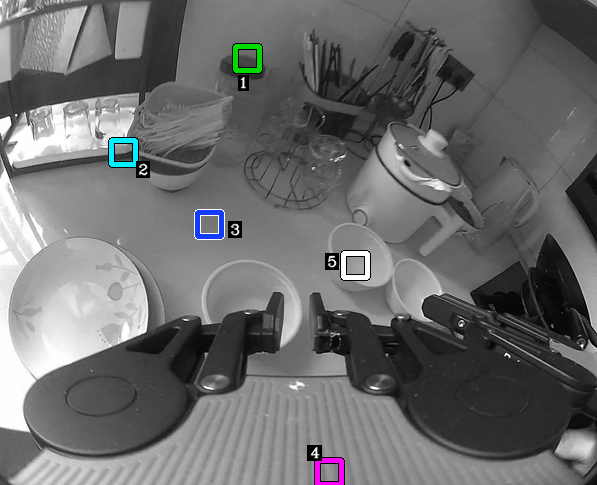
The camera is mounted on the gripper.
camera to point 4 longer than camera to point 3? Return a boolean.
False
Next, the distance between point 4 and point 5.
45cm
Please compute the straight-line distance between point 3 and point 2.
22cm
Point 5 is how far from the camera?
48cm
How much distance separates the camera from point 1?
49cm
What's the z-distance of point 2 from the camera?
42cm
